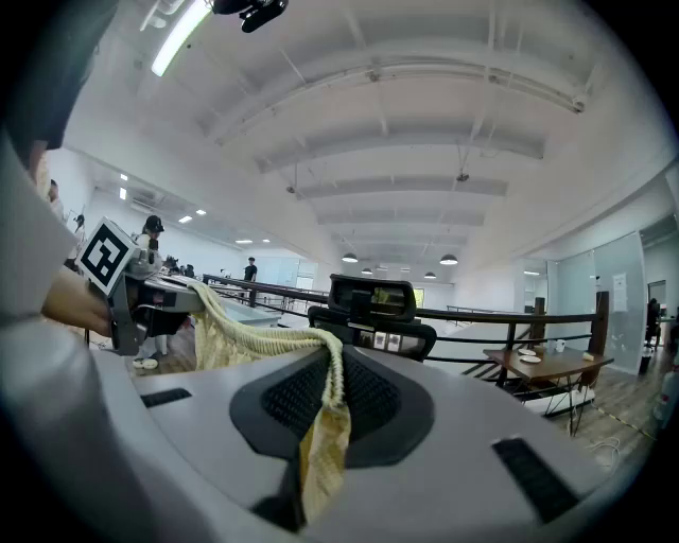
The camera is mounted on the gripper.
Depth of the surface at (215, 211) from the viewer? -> 277.9 centimetres
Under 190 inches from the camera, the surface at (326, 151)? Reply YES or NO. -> YES
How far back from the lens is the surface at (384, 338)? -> 55.4 centimetres
